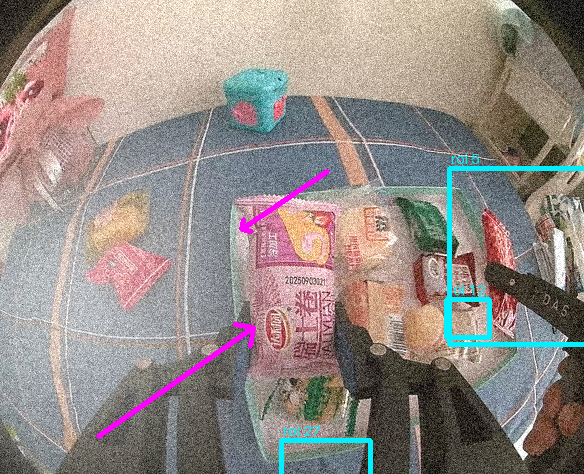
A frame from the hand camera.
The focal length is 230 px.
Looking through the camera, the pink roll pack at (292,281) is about ten centimetres away.
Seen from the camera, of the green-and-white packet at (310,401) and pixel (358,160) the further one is pixel (358,160).
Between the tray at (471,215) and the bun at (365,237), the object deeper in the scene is the tray.
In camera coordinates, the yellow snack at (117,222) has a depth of nineteen centimetres.
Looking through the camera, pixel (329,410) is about fourteen centimetres away.
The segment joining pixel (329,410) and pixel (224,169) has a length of twenty-eight centimetres.
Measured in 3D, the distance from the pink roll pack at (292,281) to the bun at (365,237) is ten centimetres.
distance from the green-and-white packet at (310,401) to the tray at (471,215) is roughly twenty-eight centimetres
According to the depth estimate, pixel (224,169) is twenty-seven centimetres from the camera.
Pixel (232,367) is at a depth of seven centimetres.
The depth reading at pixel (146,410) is four centimetres.
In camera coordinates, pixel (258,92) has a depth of twenty-four centimetres.
